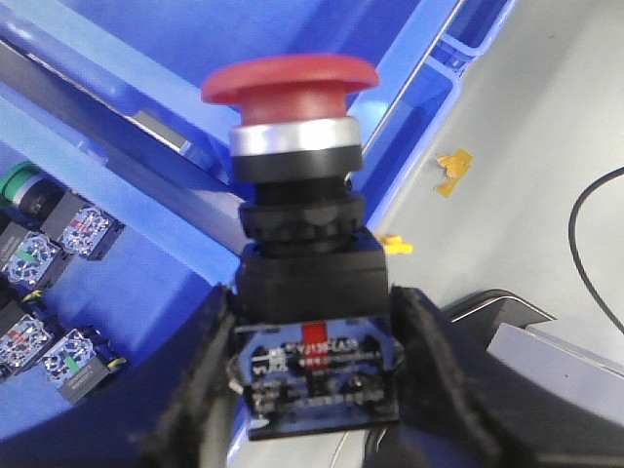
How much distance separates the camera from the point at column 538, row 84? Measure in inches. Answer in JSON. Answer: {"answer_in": 48.8}
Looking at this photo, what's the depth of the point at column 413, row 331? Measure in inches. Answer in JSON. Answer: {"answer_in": 3.9}
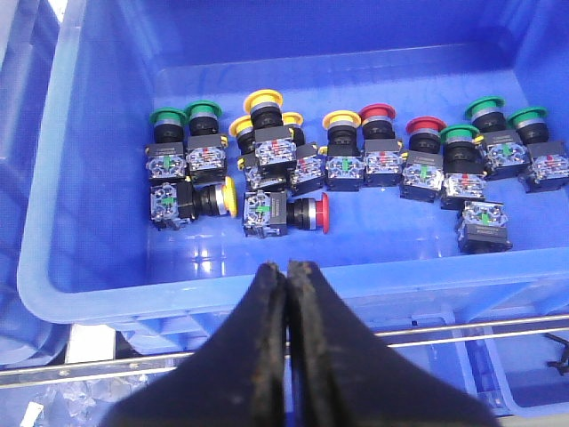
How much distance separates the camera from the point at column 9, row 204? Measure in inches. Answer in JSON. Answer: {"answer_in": 11.9}
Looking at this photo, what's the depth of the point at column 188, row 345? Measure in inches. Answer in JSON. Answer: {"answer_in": 13.4}
